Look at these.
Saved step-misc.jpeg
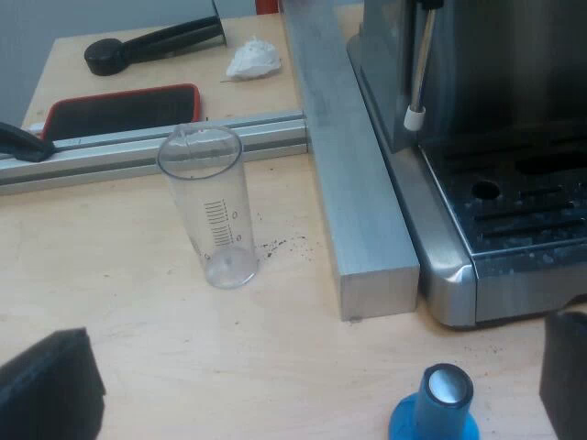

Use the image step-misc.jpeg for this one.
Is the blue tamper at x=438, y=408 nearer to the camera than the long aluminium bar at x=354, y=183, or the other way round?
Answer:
Going with the blue tamper.
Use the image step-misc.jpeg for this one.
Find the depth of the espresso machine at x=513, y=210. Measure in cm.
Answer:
Depth: 36.8 cm.
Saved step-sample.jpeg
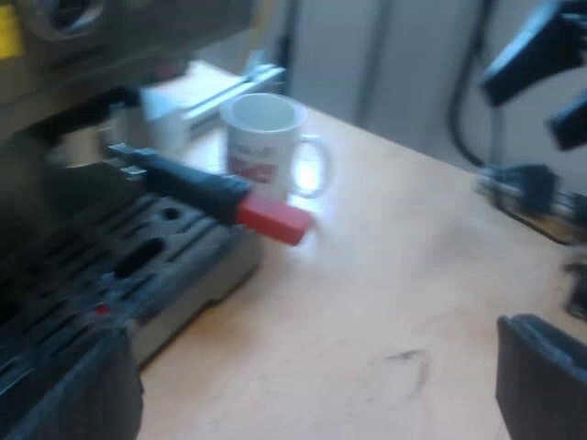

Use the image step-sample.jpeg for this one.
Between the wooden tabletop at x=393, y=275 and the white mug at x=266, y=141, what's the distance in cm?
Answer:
Looks like 18.1 cm.
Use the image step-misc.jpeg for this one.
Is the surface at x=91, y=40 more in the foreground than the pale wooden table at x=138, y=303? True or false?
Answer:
false
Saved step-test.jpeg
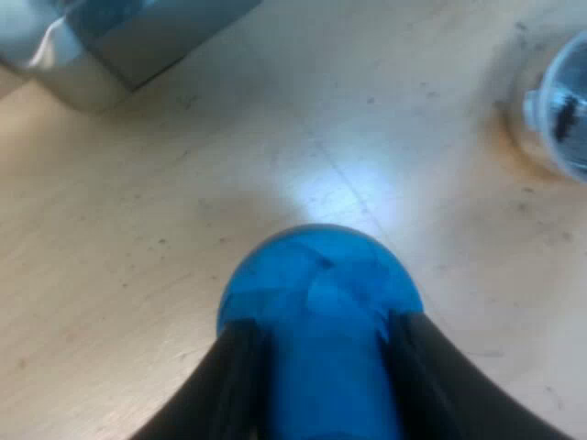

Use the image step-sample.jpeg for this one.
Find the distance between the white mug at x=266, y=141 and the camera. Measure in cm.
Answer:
Its depth is about 54.6 cm.
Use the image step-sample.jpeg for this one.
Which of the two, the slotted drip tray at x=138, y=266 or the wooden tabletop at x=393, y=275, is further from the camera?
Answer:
The wooden tabletop, it's more distant.
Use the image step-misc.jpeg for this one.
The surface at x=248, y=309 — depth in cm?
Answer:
It's about 39.7 cm away.
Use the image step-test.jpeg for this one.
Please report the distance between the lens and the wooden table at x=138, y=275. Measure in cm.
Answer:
Estimated at 21.7 cm.
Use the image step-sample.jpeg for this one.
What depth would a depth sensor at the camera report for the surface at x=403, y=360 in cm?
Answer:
About 46.3 cm.
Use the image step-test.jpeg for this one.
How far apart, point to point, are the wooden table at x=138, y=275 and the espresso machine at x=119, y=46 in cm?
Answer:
The distance is about 8.8 cm.
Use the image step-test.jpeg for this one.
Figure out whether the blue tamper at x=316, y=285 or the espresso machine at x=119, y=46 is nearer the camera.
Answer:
Pretty sure it's the blue tamper.
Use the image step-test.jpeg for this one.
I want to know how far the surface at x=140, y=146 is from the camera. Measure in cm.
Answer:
It's 21.2 cm away.
